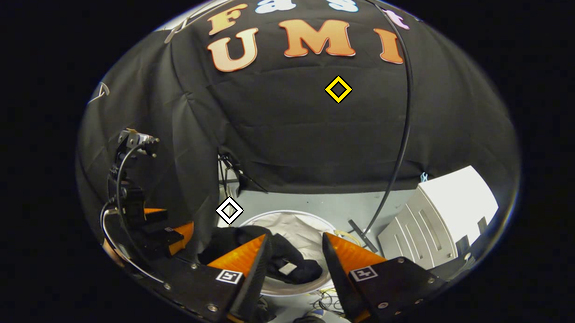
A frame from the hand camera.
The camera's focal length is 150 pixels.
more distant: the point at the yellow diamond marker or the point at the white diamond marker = The point at the white diamond marker.
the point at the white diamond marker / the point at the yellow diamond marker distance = 125.7 centimetres.
